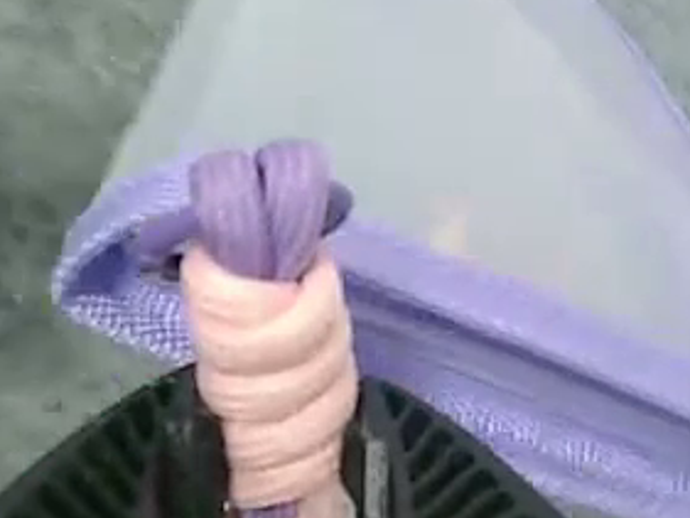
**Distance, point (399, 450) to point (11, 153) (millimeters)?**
approx. 176 mm

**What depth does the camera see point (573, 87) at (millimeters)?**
approx. 305 mm

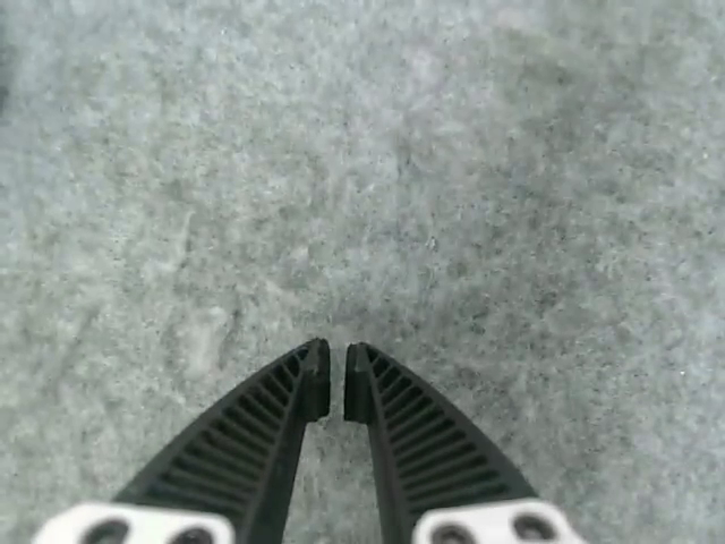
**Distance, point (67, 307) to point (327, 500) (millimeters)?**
approx. 85 mm

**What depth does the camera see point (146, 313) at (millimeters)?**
approx. 136 mm

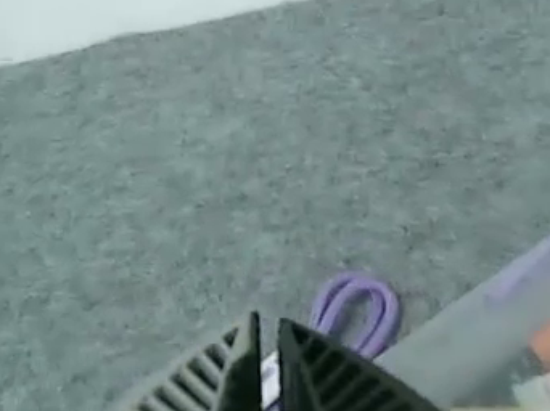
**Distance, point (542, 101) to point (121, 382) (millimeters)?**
approx. 244 mm

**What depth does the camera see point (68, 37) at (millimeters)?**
approx. 475 mm

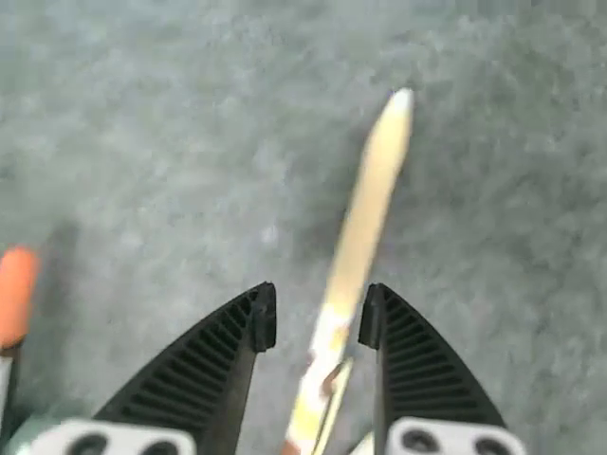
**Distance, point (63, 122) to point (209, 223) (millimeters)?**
approx. 58 mm

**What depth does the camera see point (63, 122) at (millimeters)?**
approx. 144 mm

